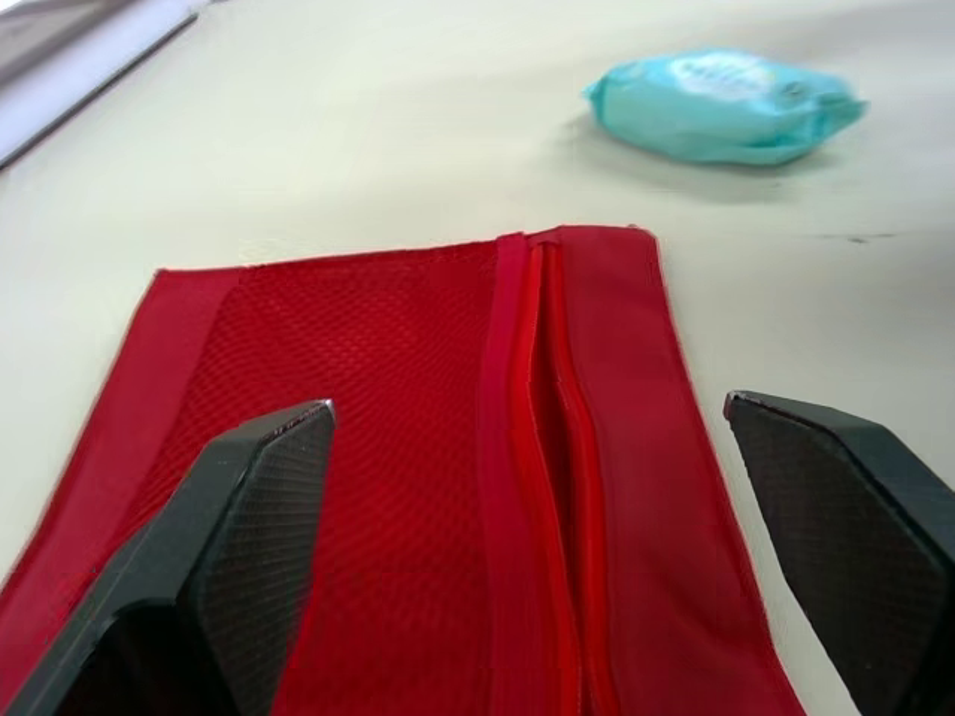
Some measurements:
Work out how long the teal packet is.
10.0 centimeters

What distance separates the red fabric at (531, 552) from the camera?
12.4 centimeters

